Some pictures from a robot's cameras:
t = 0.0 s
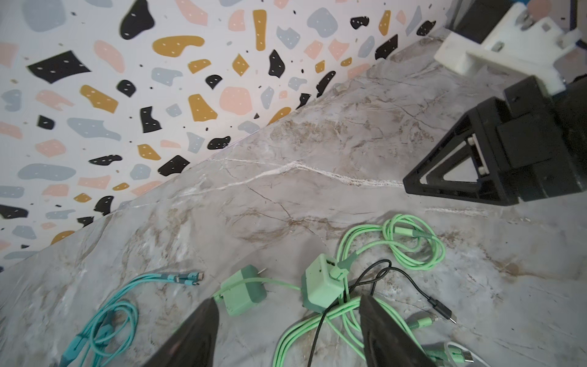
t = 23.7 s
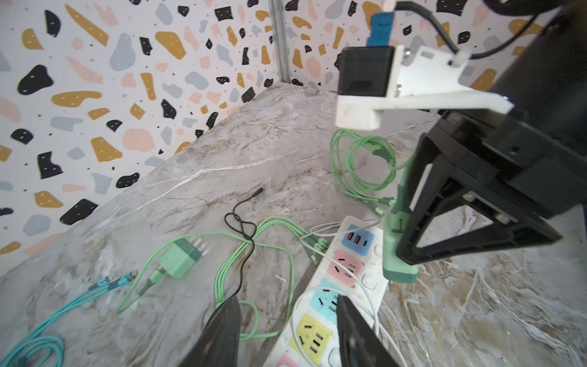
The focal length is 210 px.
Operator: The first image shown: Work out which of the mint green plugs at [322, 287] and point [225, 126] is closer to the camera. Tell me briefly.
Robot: That would be the mint green plugs at [322, 287].
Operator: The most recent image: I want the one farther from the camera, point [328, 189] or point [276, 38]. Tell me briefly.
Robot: Probably point [276, 38].
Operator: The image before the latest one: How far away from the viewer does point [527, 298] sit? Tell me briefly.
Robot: Point [527, 298] sits about 21.0 cm away.
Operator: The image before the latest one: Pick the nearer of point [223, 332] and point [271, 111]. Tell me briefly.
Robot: Point [223, 332] is nearer.
